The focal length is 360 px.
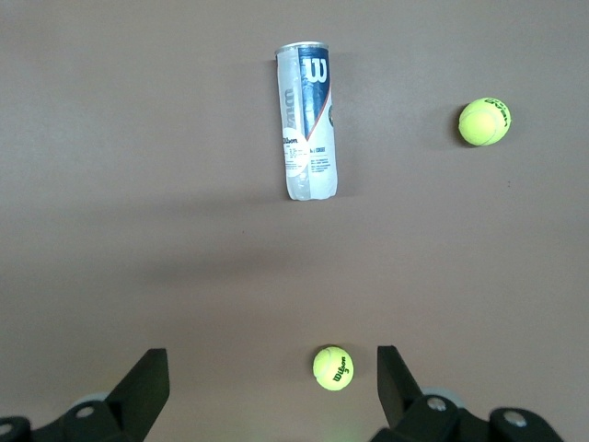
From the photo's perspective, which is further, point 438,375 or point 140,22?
point 438,375

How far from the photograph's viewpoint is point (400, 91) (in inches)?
21.06

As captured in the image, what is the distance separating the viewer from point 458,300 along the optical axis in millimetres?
598

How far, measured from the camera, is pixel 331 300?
604mm

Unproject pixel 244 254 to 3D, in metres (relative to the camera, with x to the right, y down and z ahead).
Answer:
(-0.087, 0.053, 0.592)

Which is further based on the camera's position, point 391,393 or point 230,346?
point 230,346

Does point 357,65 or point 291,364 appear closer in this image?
point 357,65

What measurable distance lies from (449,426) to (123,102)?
598mm

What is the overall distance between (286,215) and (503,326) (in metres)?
0.418

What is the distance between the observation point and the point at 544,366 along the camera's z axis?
0.618 meters

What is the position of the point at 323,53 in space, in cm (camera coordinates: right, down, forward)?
(3.4, -21.7, 45.6)

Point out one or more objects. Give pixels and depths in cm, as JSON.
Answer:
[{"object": "can", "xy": [306, 120], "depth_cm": 46.2}]

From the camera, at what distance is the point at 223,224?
22.94 inches

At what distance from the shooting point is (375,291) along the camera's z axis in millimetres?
599

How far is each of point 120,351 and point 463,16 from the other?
77.9 centimetres

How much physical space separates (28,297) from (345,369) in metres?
0.559

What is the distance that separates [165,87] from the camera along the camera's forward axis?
1.775 ft

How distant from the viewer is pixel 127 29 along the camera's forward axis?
0.525m
